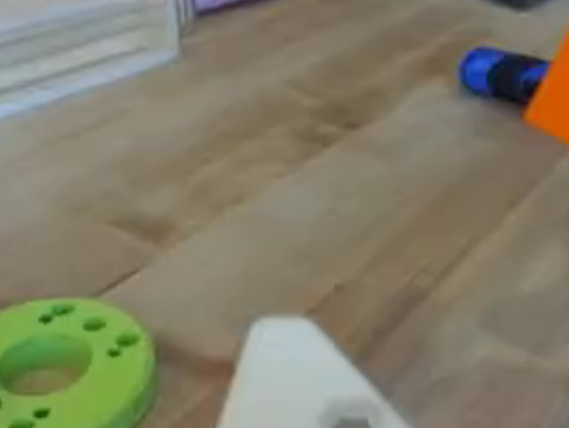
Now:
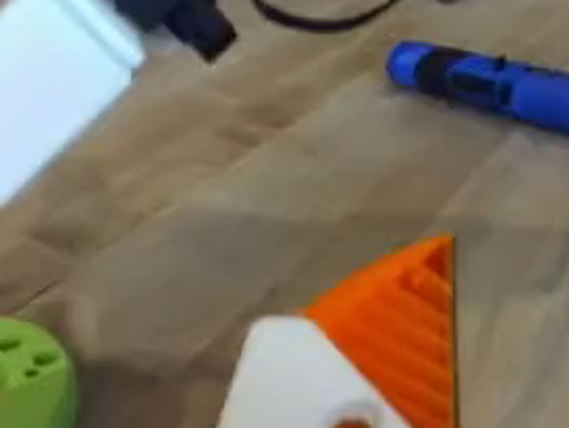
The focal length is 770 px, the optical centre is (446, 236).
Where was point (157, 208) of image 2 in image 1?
[235, 203]
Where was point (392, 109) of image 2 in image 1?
[464, 113]
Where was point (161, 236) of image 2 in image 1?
[238, 229]
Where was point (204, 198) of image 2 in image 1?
[279, 194]
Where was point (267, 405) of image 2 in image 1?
on the gripper
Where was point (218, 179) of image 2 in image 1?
[293, 176]
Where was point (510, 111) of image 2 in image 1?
out of view
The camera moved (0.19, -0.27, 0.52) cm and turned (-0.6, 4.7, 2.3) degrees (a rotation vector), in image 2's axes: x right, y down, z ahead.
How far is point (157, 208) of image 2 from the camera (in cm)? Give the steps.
In image 1: (235, 203)
Lens distortion: small
With the camera's turn undone = (235, 203) rotated by (0.6, -4.7, -2.3) degrees = (164, 204)
Disparity in x = 164 - 157 = 7 px, too small to triangulate
Depth by eye ≈ 46.3 cm
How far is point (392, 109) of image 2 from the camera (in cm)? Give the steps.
In image 1: (464, 113)
Lens distortion: small
With the camera's turn undone = (464, 113) rotated by (0.6, -4.7, -2.3) degrees = (396, 105)
Disparity in x = 396 - 392 = 4 px, too small to triangulate
Depth by eye ≈ 60.8 cm
